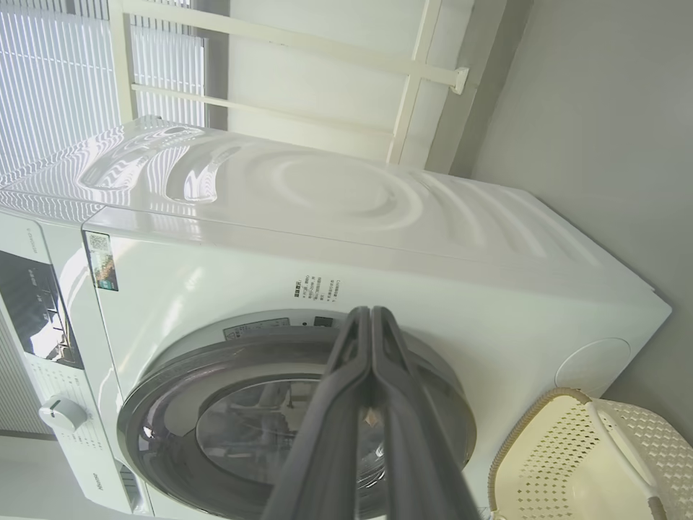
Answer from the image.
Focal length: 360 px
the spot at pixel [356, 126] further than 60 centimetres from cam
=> yep
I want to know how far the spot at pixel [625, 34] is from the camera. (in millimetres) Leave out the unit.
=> 566
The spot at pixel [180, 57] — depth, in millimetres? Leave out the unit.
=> 962
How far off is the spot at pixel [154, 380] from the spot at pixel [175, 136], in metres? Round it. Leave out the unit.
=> 0.37
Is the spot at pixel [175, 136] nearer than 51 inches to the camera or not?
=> yep
